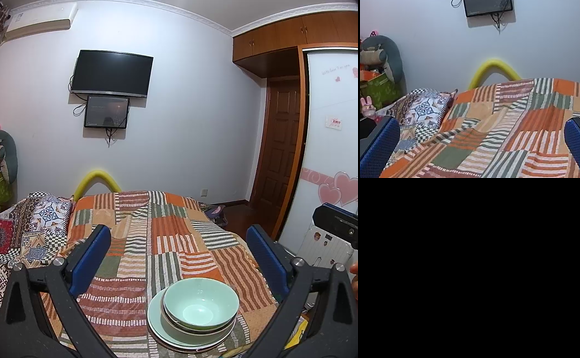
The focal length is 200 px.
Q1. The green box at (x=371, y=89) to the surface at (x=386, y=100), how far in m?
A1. 0.20

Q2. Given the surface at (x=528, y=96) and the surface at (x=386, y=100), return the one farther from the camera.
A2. surface at (x=386, y=100)

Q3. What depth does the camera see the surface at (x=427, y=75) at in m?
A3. 1.93

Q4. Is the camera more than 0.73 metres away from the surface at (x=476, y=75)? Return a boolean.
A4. true

